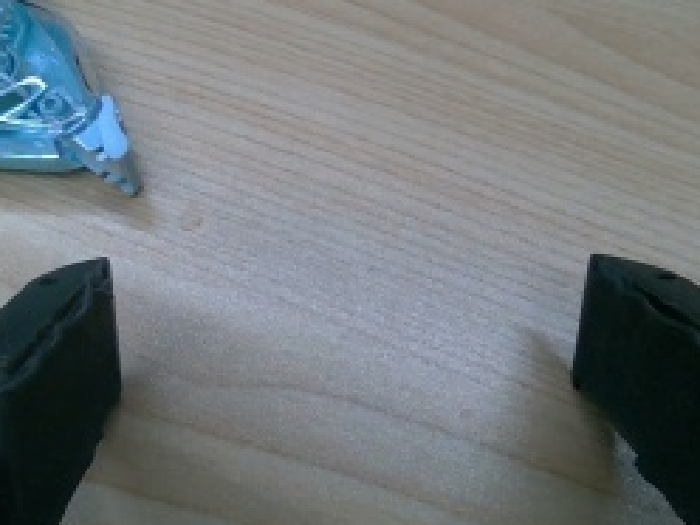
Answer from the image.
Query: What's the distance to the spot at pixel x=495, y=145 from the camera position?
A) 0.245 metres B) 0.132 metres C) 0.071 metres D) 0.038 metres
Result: B
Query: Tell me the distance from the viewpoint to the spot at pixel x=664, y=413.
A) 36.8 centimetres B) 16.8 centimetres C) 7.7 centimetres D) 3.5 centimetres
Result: C
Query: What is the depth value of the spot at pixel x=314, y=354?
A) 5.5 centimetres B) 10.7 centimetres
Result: B
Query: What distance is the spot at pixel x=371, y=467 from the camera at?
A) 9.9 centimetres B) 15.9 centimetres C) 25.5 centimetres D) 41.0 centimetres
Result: A
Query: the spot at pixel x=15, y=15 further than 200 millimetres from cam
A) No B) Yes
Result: A
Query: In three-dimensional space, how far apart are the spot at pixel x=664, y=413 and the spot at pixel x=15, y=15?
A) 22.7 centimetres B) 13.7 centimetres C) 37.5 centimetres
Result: B
